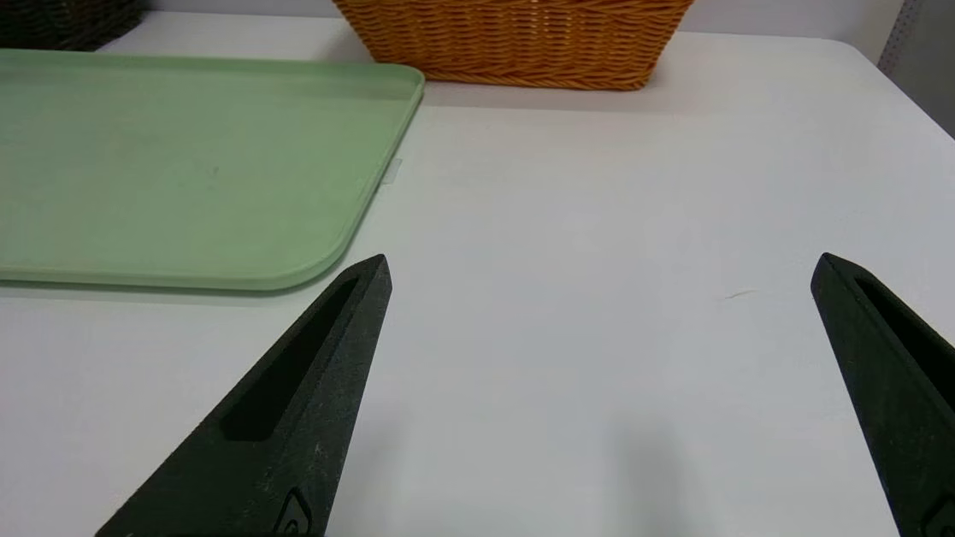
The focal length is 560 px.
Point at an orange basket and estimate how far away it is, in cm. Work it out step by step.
Position in the image: (575, 37)
Opposite edges: (360, 37), (670, 37)
Apparent size = 670 − 360 = 310 px
Real size ≈ 23.7 cm
Depth = focal length × real size ÷ apparent size = 560 × 23.7 ÷ 310 = 42.8 cm
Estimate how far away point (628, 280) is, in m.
0.278
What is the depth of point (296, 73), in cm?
44.8
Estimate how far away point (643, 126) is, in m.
0.406
